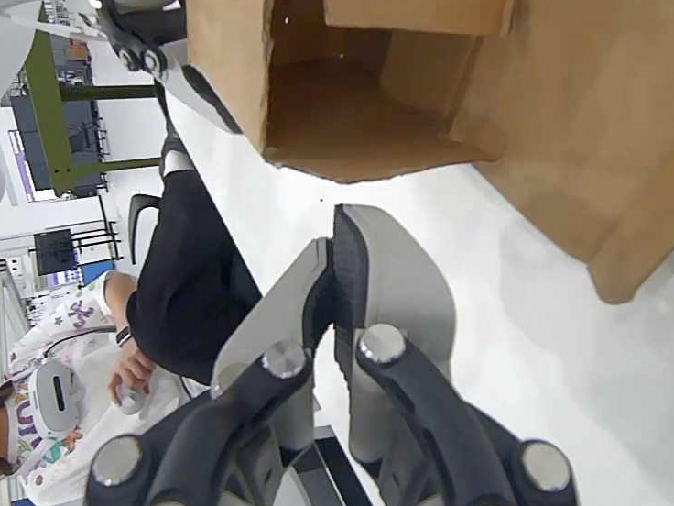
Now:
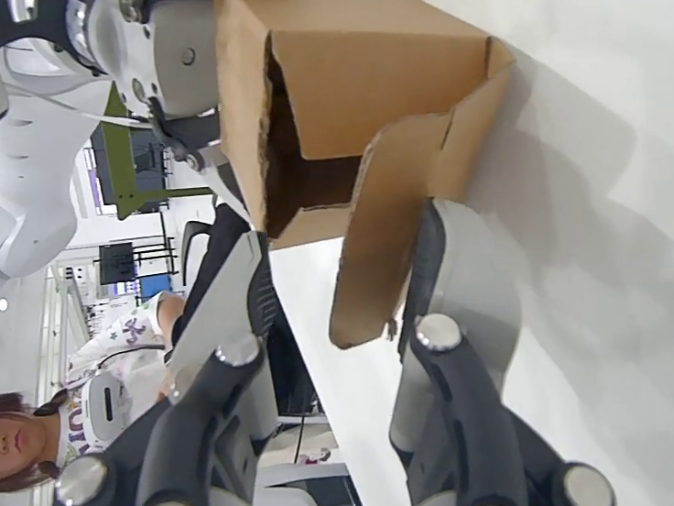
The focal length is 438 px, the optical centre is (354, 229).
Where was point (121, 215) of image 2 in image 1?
[57, 196]
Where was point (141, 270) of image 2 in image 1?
[82, 258]
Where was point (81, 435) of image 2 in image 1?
[31, 428]
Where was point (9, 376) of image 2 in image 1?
out of view
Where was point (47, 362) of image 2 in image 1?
out of view
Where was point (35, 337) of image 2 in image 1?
out of view
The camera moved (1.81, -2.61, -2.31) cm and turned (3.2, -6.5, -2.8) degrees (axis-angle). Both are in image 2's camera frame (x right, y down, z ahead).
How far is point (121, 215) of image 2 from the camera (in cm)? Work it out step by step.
Match in image 1: (57, 196)
Lens distortion: too large to triangulate
Estimated depth ≈ 106.5 cm
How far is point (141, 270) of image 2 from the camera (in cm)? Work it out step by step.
Match in image 1: (82, 258)
Lens distortion: small
Without the rotation = (82, 258) rotated by (-3.2, 6.5, 2.8) degrees = (144, 269)
Parallax in x = 144 - 141 = 3 px, too small to triangulate
Estimated depth ≈ 560.2 cm
